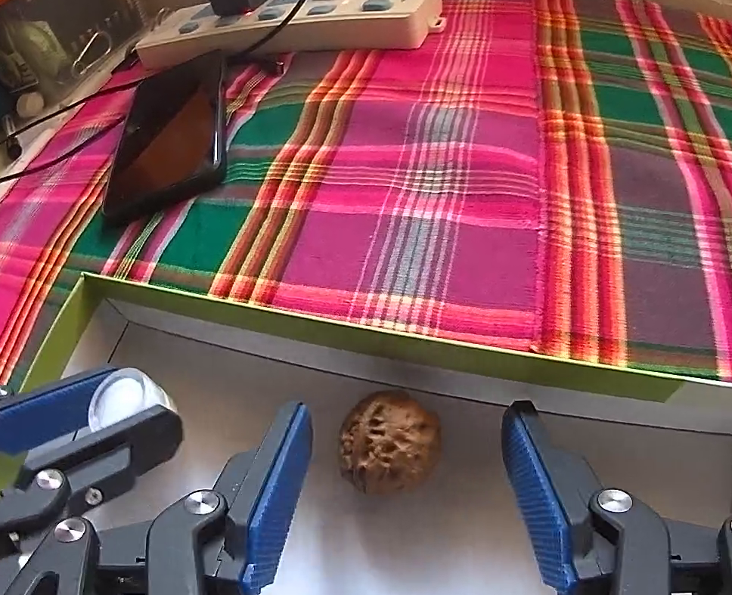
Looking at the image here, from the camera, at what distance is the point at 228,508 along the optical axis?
0.259 feet

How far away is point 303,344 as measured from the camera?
5.60 inches

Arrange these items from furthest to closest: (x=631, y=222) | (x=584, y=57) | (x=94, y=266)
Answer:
(x=584, y=57) > (x=94, y=266) > (x=631, y=222)

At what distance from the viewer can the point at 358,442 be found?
11.7 cm

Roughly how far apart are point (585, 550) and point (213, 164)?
22.1 cm

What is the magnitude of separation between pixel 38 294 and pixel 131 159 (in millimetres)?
94

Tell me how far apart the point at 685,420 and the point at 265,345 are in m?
0.134

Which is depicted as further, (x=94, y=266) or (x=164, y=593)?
(x=94, y=266)

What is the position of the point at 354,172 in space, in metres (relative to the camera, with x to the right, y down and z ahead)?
(-0.006, -0.056, 0.205)

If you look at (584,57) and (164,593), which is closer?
(164,593)

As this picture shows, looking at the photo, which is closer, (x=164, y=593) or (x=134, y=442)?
(x=164, y=593)

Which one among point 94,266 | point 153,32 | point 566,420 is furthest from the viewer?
point 153,32

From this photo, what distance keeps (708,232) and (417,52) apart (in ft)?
0.657

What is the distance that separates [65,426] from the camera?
12.8cm

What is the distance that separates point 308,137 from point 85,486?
0.190 meters

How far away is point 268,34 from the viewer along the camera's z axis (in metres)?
0.286

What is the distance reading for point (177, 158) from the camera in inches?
9.05

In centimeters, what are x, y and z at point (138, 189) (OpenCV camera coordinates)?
(-12.2, -5.7, 22.3)

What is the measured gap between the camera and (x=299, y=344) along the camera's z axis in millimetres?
143

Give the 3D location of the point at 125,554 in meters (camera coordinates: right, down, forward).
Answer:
(-0.045, 0.047, 0.068)

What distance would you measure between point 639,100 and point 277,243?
205 mm

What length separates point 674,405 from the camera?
4.07 inches

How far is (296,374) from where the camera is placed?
0.508 feet
